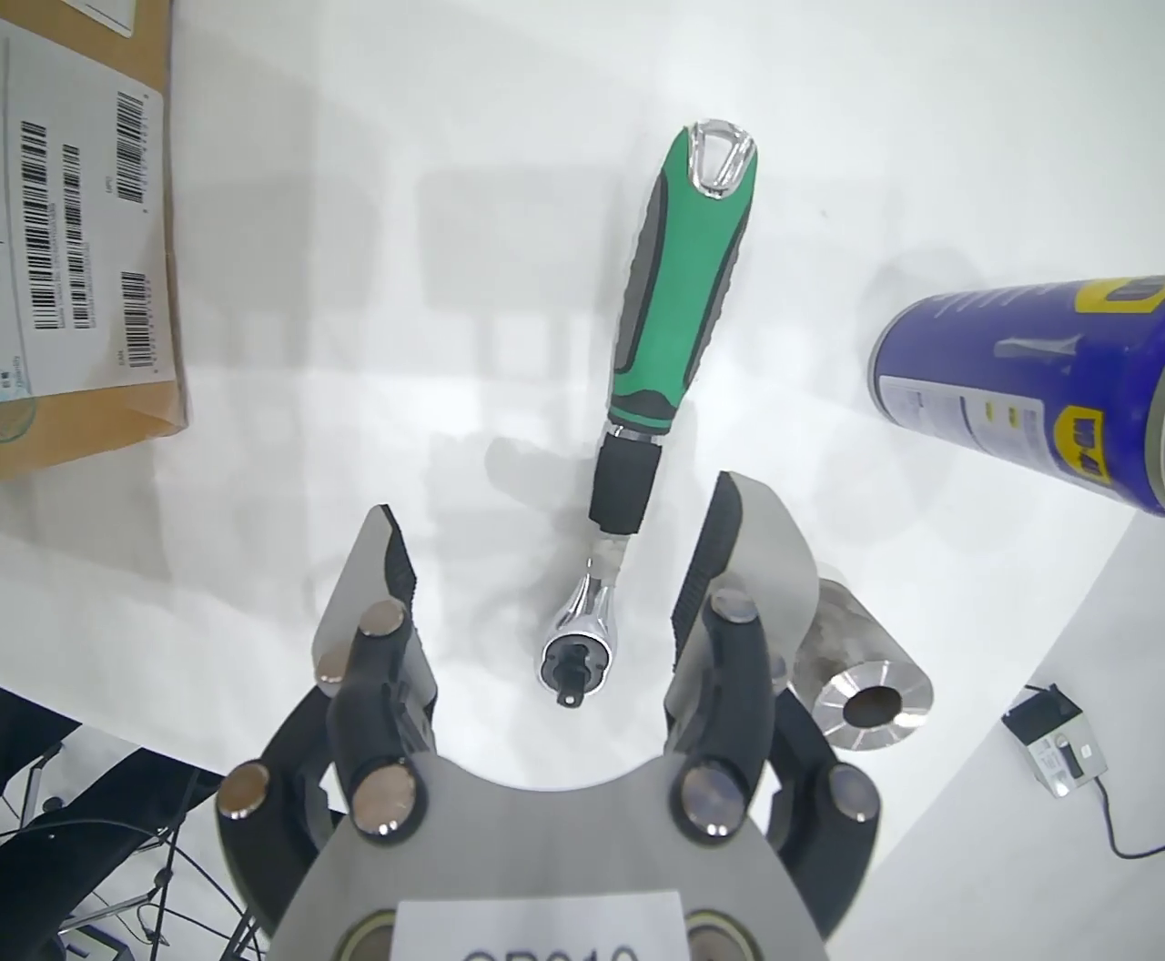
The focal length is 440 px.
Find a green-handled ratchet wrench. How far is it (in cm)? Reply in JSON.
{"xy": [702, 198], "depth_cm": 11.3}
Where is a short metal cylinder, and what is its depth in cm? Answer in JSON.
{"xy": [856, 679], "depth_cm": 13.1}
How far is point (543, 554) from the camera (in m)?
0.186
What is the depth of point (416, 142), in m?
0.138
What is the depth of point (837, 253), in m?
0.136
